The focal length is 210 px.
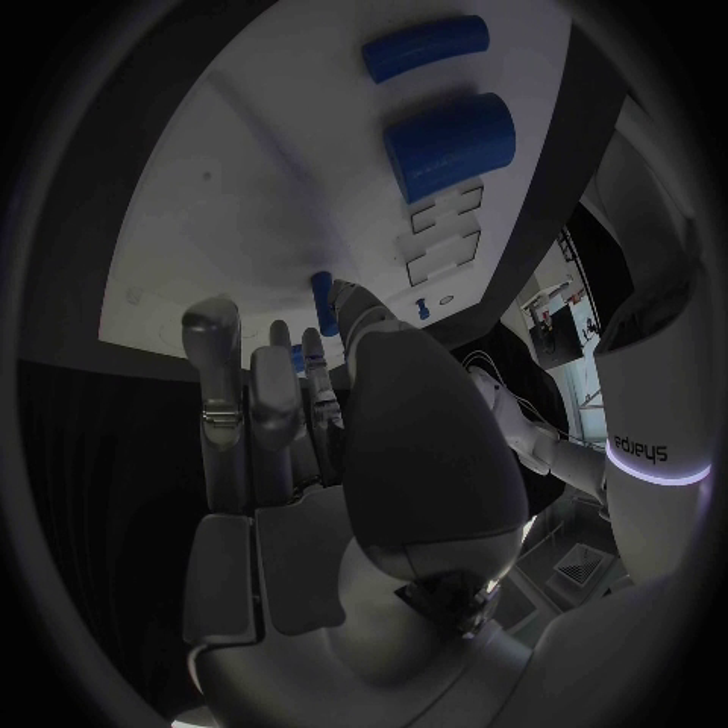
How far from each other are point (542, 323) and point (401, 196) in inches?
83.33

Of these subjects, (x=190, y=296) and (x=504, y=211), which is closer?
(x=190, y=296)

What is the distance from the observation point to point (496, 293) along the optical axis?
33.0 centimetres

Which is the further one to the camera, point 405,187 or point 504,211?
point 504,211

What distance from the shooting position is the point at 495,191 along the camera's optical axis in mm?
116

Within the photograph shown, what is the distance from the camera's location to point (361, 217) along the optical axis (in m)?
0.12

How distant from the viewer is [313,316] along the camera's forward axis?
0.659 ft

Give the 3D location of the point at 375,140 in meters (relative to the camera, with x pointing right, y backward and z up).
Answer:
(0.008, -0.079, 0.090)

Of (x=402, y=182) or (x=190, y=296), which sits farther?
(x=190, y=296)

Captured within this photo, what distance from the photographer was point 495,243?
0.595ft

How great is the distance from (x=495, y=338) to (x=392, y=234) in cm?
150.3

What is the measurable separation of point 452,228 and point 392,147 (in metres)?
0.08

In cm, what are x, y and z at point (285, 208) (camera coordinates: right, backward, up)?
(-3.8, -9.0, 6.4)

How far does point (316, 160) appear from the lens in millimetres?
81

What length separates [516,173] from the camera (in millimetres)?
101

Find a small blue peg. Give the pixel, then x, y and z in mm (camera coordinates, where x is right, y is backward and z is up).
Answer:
[323, 293], at (-25, -140, 40)

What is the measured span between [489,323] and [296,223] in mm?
640

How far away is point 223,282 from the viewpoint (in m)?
0.11
